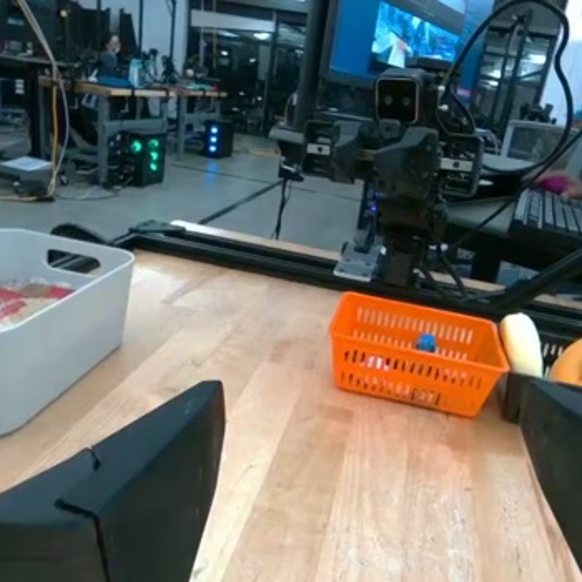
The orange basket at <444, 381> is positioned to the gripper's right.
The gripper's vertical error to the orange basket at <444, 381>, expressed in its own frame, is 16.1 centimeters down.
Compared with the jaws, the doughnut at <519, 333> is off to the right.
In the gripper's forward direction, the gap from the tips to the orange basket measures 30.8 centimeters.
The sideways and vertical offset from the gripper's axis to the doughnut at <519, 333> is 16.0 centimeters right and 12.8 centimeters down.
